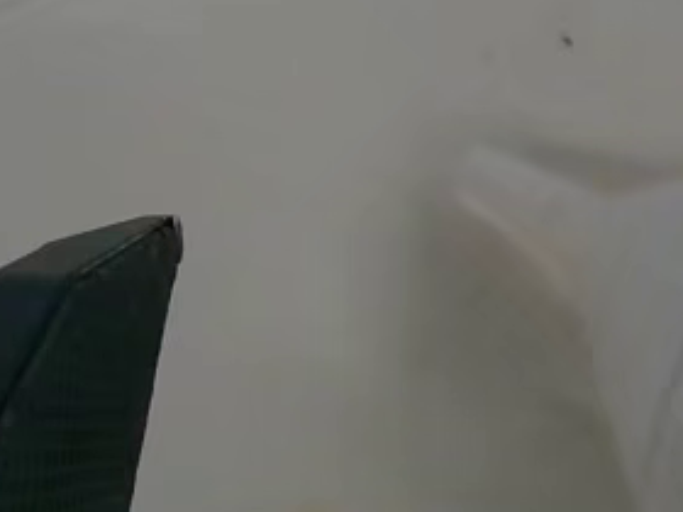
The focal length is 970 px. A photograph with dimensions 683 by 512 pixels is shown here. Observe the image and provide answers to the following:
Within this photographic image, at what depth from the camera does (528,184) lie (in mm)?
178

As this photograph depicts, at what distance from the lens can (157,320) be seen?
9.7cm

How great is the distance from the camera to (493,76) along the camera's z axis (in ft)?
0.607

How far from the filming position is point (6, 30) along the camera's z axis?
21.5 centimetres

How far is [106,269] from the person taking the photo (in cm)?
8.2

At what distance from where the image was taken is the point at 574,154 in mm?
177

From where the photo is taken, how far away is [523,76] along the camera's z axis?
18.4cm

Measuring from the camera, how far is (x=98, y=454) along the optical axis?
8.0cm

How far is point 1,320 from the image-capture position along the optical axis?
7.2 cm
